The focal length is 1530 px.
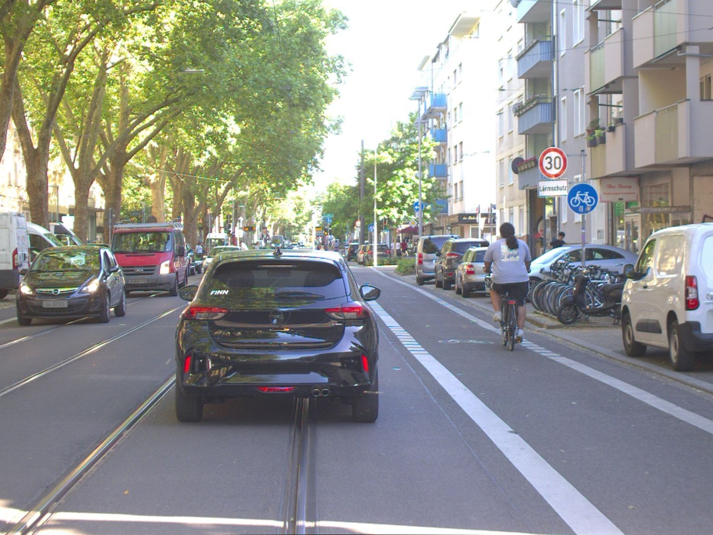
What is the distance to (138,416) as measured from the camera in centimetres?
1336

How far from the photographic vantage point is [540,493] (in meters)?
9.46

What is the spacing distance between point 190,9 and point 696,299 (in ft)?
145

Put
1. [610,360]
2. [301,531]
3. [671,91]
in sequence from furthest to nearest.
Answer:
[671,91], [610,360], [301,531]

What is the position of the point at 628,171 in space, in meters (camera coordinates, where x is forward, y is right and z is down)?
(50.34, 8.97, -3.13)

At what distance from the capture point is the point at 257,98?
73.4 metres

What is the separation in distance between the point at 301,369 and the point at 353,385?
43 centimetres

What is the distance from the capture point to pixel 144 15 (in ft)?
204

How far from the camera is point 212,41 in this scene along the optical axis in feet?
204

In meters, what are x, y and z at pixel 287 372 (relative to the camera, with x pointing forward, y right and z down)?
(11.88, -0.54, 0.81)

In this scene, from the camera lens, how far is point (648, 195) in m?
49.3

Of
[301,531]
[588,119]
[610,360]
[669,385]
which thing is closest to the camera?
[301,531]

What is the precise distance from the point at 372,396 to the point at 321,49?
6564cm

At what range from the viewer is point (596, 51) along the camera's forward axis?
58435mm

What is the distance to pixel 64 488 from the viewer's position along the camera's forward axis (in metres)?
9.39

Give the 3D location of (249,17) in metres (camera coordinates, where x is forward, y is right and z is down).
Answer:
(58.73, -4.10, -9.57)

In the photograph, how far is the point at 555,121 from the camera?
6888 centimetres

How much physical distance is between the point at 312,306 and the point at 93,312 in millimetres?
17205

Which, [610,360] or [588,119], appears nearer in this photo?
[610,360]

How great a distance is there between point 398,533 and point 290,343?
13.6ft

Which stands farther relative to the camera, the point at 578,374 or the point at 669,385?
the point at 578,374

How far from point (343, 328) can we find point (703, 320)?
7.41 m

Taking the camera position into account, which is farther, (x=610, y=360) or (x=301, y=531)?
(x=610, y=360)
